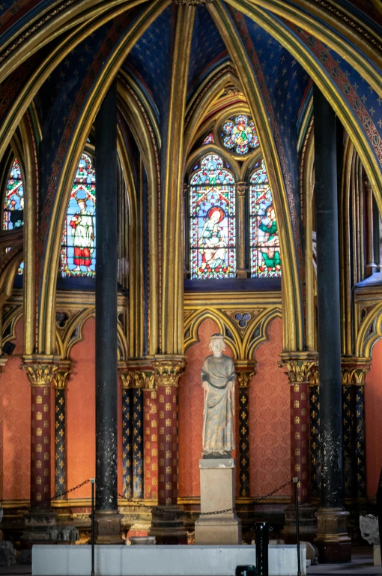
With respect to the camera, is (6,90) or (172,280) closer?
(6,90)

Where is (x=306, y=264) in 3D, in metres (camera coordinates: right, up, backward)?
(2.31, 0.47, -25.82)

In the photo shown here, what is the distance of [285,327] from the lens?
25748 mm

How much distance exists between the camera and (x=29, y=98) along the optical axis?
72.9ft

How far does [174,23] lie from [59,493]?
994 cm

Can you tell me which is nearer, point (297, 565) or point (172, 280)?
point (297, 565)

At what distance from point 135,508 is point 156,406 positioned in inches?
86.8

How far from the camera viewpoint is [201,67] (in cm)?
2653

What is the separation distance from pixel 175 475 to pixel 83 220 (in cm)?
630

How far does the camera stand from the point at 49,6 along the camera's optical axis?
1947 cm

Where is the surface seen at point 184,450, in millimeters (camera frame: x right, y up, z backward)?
(-138, -3509, -27987)

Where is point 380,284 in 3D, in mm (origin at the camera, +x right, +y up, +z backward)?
(3950, 70, -27010)

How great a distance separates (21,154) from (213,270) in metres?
5.66

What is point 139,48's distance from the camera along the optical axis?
2508cm

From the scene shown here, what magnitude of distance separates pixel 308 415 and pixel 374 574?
6225mm

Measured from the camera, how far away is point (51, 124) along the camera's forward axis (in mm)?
24924

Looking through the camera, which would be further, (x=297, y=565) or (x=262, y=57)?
(x=262, y=57)

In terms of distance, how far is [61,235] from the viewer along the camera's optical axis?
25.0m

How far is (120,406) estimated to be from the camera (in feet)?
92.0

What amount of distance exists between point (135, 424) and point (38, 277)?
4.58 metres

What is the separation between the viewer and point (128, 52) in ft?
77.3
